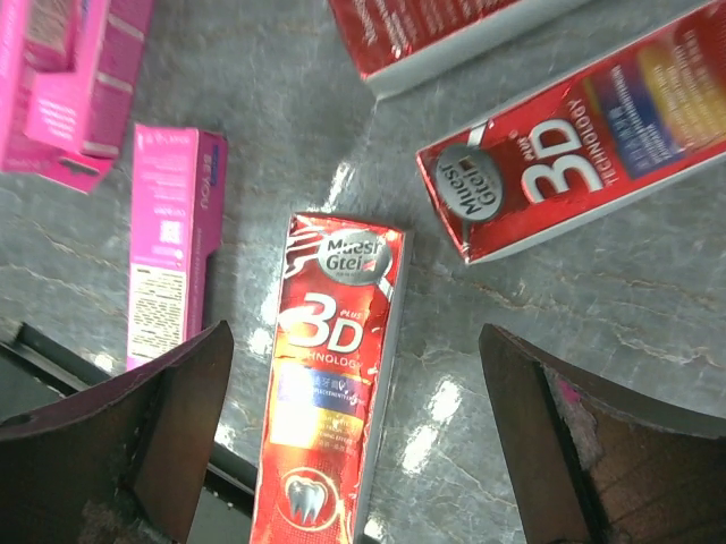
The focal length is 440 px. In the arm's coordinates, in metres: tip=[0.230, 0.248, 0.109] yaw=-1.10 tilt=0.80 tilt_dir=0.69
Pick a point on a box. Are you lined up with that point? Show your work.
Box: at (179, 163)
Where the gripper would land if lowered vertically: (384, 305)
Offset right in the picture ≈ -0.108 m
Offset up in the picture ≈ 0.071 m
Picture right, in the arm's axes = (cos(yaw), sin(yaw)) = (cos(-1.10), sin(-1.10)) = (0.454, -0.891)
Picture up, in the arm's axes = (-sin(yaw), cos(yaw)) = (0.891, 0.454)
Move = offset right × picture right + offset up × picture up = -0.108 × (0.454, -0.891) + 0.071 × (0.891, 0.454) = (0.014, 0.128) m
Target = tip + move = (0.230, 0.248) + (0.014, 0.128) = (0.244, 0.376) m
Length of the move = √(0.014² + 0.128²) = 0.129 m
Lined up (within 0.02 m)? 0.129 ≥ 0.02, so no
